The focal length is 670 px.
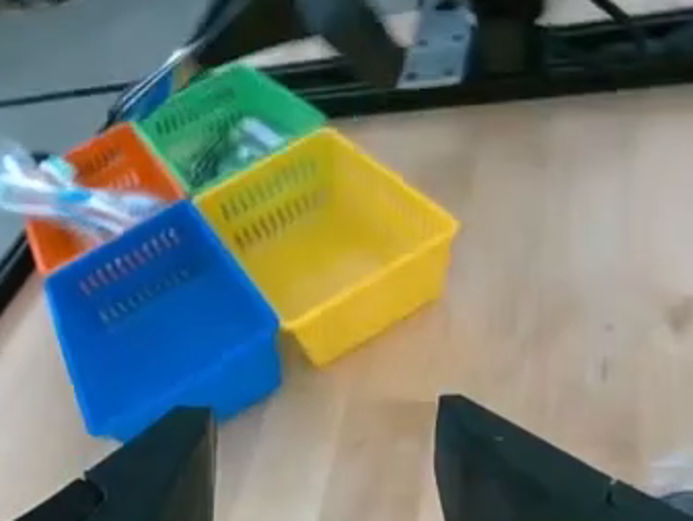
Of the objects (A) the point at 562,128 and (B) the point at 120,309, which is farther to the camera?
(A) the point at 562,128

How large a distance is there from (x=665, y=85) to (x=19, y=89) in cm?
327.4

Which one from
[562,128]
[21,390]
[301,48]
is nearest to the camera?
[21,390]

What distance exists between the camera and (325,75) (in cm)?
61.7

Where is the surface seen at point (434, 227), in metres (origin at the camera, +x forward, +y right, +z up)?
(0.390, 0.048, 0.018)

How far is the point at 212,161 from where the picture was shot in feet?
1.864

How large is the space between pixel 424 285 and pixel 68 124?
8.849ft

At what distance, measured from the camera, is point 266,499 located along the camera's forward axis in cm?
33.6

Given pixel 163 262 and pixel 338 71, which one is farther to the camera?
pixel 338 71

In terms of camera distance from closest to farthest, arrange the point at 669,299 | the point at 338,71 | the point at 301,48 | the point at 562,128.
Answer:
the point at 669,299, the point at 562,128, the point at 338,71, the point at 301,48

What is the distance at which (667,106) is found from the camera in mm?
500

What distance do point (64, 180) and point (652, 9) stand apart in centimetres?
49.5

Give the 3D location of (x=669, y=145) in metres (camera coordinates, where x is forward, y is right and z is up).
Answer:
(0.468, 0.208, 0.074)

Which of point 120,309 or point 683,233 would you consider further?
point 120,309

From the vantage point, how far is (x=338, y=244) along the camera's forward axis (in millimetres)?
469

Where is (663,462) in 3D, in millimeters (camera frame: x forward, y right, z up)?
(313, 141, -91)

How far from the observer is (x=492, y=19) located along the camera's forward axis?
523 millimetres

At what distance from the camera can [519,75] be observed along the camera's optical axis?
53.6cm

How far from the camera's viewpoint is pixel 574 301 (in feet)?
1.279

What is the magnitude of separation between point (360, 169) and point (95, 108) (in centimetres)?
263.7

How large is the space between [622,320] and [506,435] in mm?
309

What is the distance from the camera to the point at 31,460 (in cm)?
38.5

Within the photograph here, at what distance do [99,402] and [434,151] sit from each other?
0.308 m
